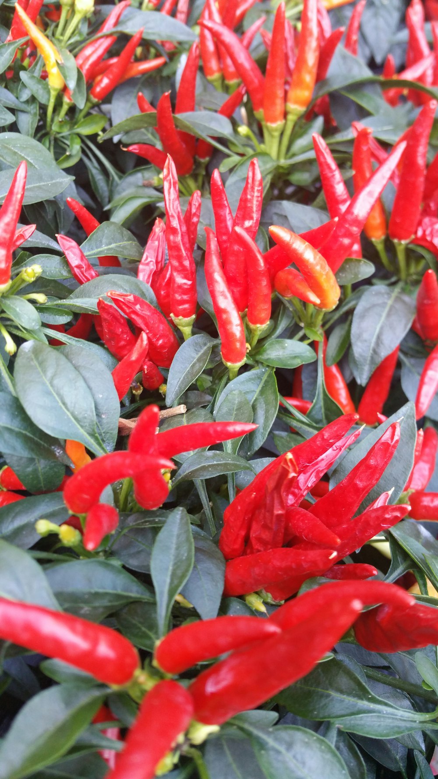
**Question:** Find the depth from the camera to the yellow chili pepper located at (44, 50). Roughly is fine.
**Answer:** approximately 12 in

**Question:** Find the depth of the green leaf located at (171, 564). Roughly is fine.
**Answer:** approximately 8 in

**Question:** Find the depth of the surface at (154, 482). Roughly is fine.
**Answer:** approximately 8 in

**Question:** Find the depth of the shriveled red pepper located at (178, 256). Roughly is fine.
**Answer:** approximately 10 in

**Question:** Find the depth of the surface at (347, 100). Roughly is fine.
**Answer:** approximately 14 in

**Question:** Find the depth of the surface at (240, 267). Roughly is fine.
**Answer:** approximately 10 in

